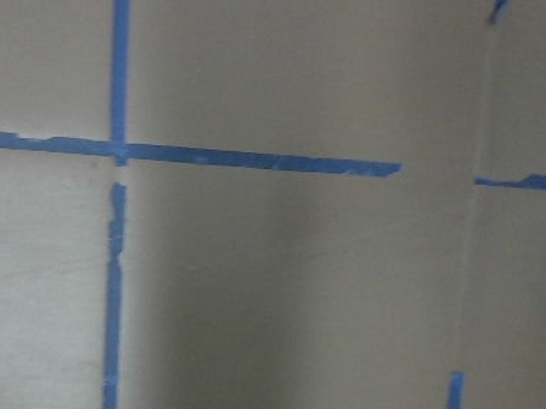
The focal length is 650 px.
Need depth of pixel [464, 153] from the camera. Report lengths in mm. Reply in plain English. 453 millimeters or so.
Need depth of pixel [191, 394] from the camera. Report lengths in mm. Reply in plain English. 441 millimeters or so.
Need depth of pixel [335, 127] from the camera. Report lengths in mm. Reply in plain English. 439 millimeters or so.
